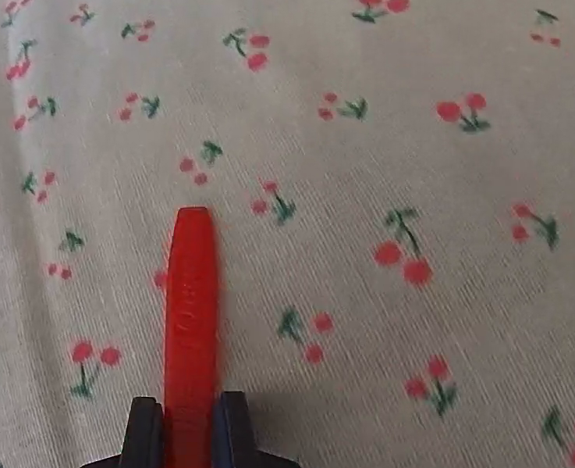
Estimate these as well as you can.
distance from camera to the surface at (373, 70)? Round it. Say it as you would aloud.

Sixteen centimetres.

distance from camera to the red utensil at (189, 291)? Round it. Say it as you would aloud.

Fourteen centimetres.

distance from camera to the surface at (57, 146)? Round it. Say it as you would aloud.

Seventeen centimetres.

distance from camera to the surface at (502, 85)? Round it. Say it as you would aloud.

Fifteen centimetres.

